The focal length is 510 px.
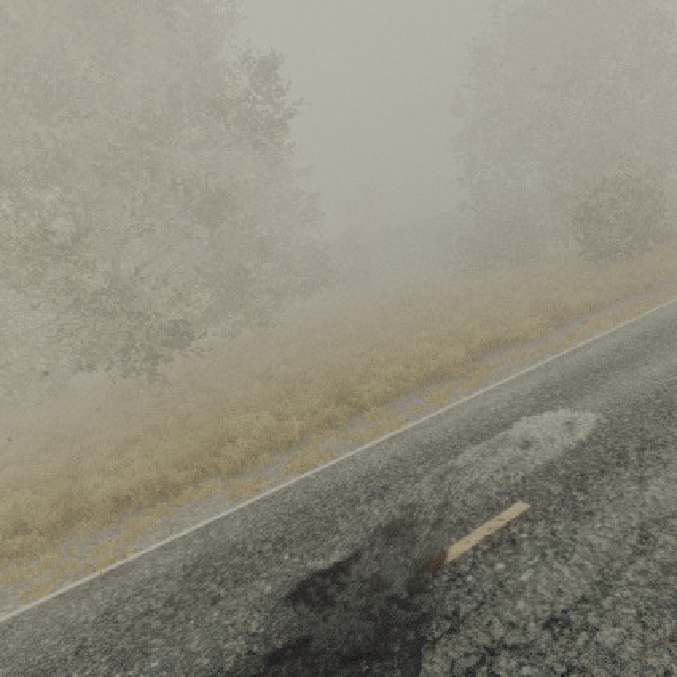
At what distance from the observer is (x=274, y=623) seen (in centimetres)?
511

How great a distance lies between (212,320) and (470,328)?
12.8 m

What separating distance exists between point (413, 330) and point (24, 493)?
1255 cm

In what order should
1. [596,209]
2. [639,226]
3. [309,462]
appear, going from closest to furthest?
[309,462], [596,209], [639,226]

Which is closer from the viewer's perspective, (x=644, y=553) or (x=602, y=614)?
(x=602, y=614)

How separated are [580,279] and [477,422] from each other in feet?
48.0

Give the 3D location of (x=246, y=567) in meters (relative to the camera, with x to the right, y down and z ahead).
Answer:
(-1.05, 2.61, 6.21)

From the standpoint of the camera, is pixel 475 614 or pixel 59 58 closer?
pixel 475 614

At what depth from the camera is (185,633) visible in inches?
210

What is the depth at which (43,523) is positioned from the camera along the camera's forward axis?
911 cm

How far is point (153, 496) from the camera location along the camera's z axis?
9.50 meters

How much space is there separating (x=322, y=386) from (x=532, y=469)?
7377 millimetres

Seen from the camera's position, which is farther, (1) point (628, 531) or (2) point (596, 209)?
(2) point (596, 209)

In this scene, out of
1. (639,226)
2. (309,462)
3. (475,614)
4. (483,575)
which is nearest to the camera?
(475,614)

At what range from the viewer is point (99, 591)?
6.66m

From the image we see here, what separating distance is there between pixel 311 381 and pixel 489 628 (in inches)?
458

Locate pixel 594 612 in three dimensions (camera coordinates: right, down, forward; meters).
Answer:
(2.05, 2.16, 4.25)

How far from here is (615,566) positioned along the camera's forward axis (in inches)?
184

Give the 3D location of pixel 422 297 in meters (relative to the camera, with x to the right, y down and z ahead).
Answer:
(4.73, -2.39, 28.06)

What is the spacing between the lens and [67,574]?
7.74m

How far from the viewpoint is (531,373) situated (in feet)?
35.3

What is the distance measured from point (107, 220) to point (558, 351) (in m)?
17.5

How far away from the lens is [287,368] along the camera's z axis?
17834mm
